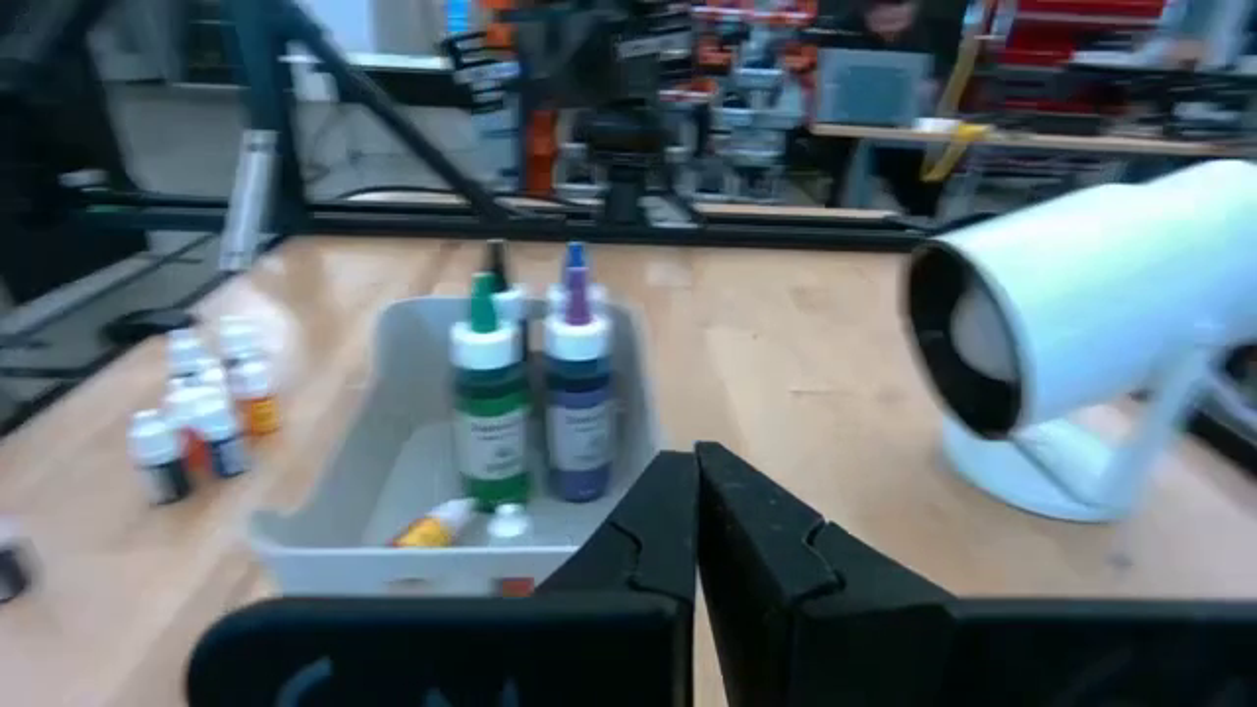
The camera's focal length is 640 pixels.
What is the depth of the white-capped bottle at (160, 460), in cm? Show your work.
Actual size ≈ 4.7 cm
Edge pixels: (139, 413), (178, 499)
Size in the image = √((178 - 139)² + (499 - 413)²) = 94 px
Depth = focal length · actual size / size in the image = 640 · 4.7 / 94 = 32.0 cm
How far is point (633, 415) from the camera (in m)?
0.309
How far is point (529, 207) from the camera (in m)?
0.732
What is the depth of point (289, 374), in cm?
43.1
